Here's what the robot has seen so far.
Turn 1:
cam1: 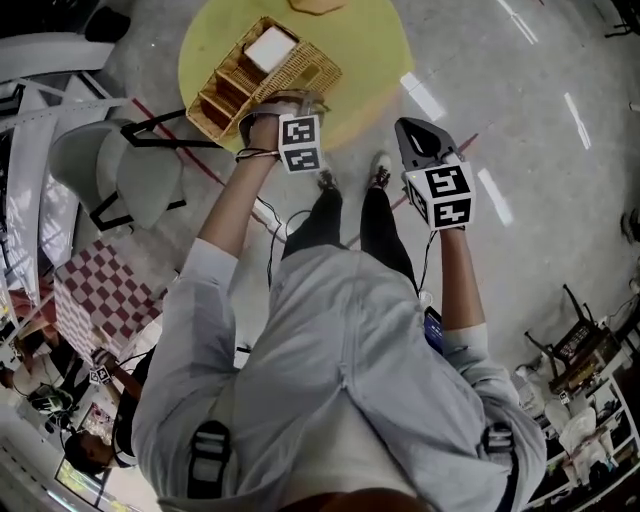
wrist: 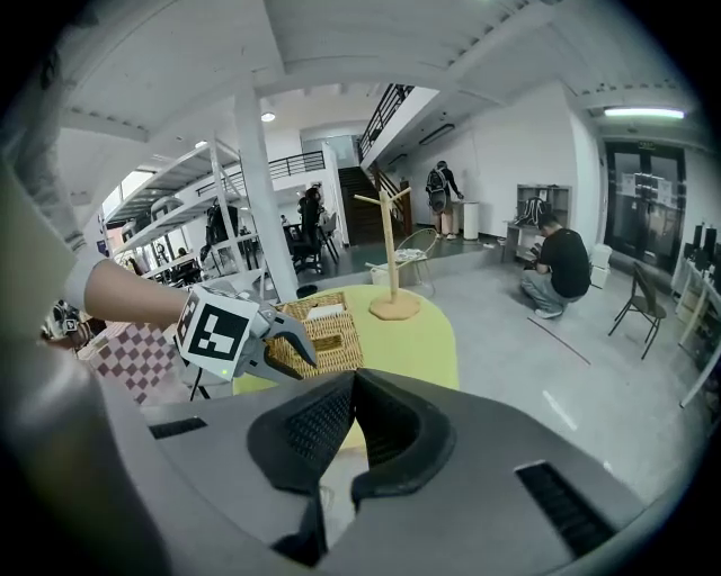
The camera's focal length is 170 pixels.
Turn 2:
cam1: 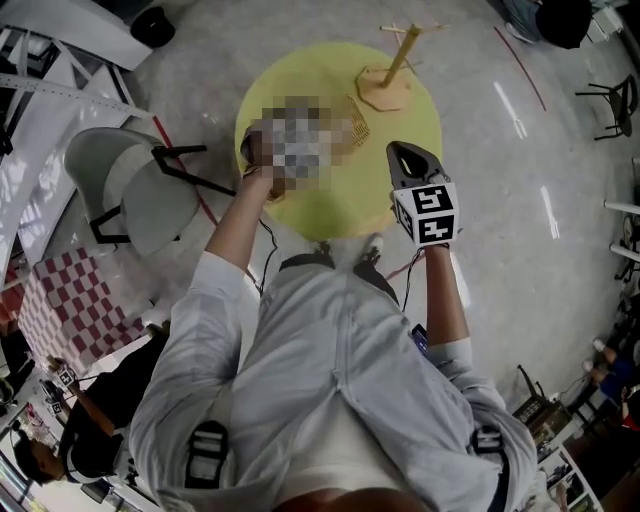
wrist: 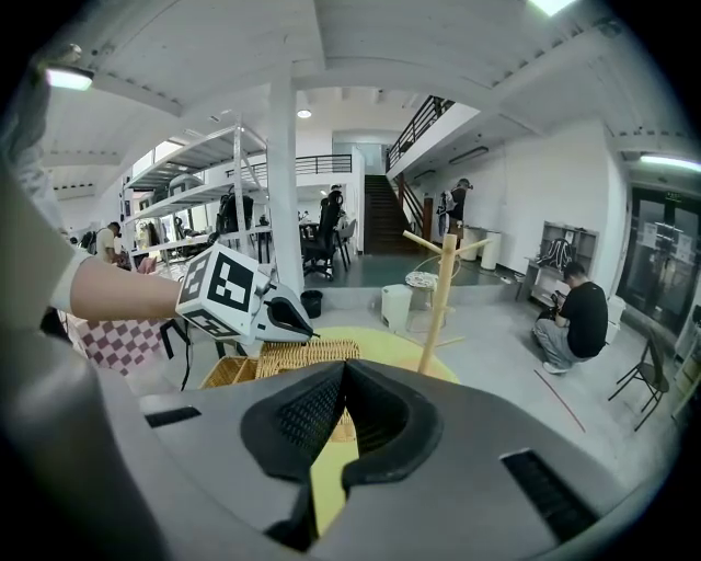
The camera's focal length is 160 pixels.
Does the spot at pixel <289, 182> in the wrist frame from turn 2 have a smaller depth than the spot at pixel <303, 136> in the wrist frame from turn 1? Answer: yes
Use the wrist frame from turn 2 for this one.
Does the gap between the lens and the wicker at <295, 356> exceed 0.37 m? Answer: no
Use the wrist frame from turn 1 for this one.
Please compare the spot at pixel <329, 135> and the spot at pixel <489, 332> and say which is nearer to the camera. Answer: the spot at pixel <489, 332>
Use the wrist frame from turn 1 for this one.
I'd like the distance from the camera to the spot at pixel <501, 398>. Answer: approx. 0.75 m
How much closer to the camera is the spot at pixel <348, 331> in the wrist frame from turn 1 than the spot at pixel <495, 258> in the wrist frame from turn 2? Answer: 2.06 m
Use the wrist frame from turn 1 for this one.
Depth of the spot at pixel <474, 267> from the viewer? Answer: approx. 2.35 m
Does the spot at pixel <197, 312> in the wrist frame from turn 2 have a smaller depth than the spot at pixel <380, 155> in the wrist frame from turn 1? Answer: yes
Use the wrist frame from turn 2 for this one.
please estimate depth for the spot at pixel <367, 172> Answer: approx. 6.56 m
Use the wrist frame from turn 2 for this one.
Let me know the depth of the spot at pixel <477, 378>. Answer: approx. 1.01 m
